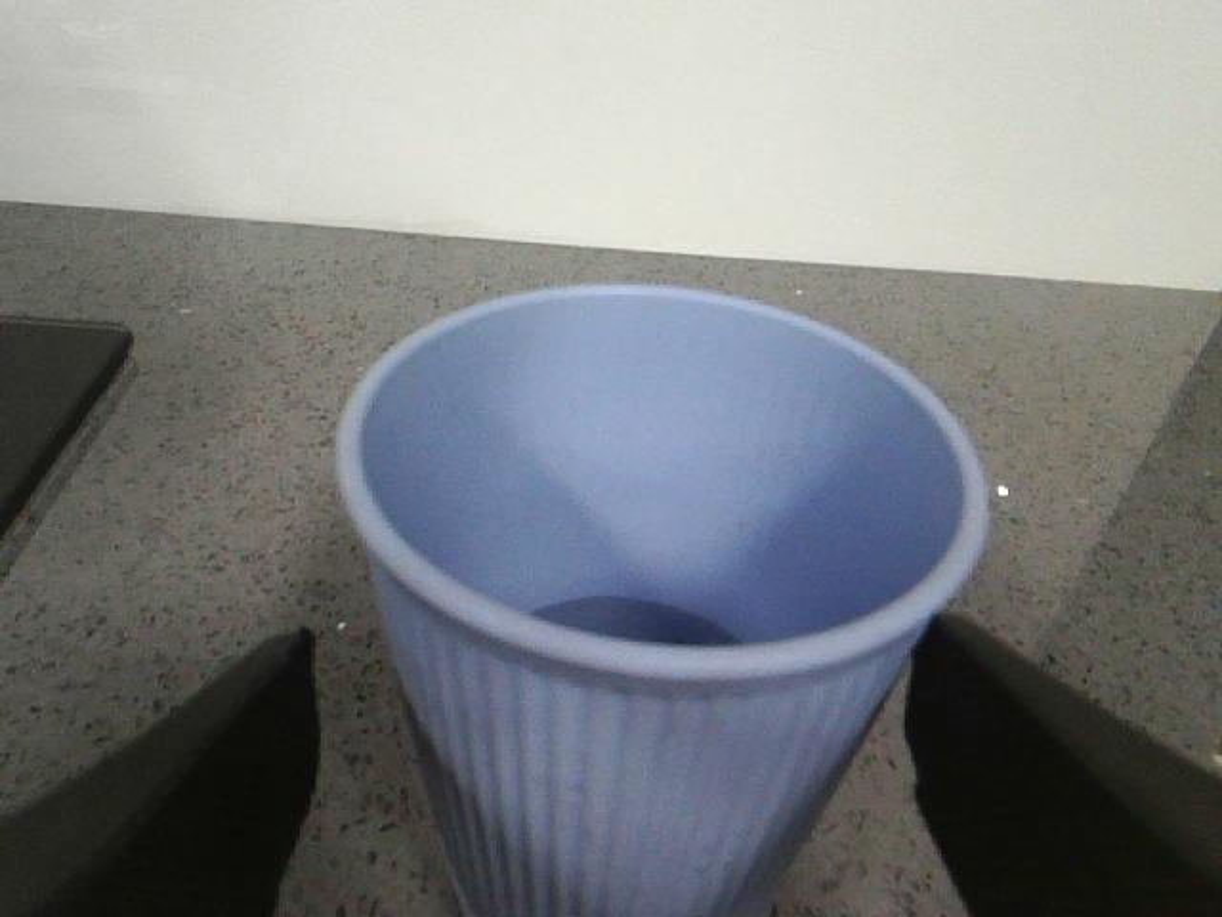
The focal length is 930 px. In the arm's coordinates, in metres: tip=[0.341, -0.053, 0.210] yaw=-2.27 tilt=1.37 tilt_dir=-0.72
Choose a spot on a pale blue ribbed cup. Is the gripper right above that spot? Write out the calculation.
Pale blue ribbed cup: pixel (711, 457)
Where the gripper would land: below the picture
Gap right in the picture ≈ 0.016 m
Gap up in the picture ≈ 0.054 m
Picture right, in the arm's axes = (cos(yaw), sin(yaw)) = (cos(-2.27), sin(-2.27)) = (-0.644, -0.765)
Picture up, in the arm's axes = (-sin(yaw), cos(yaw)) = (0.765, -0.644)
Move = gap right × picture right + gap up × picture up = 0.016 × (-0.644, -0.765) + 0.054 × (0.765, -0.644) = (0.031, -0.047) m
New position = tip + move = (0.341, -0.053) + (0.031, -0.047) = (0.372, -0.100) m
Length of the move = √(0.031² + (-0.047)²) = 0.056 m
Lined up (within 0.02 m)? 0.056 ≥ 0.02, so no
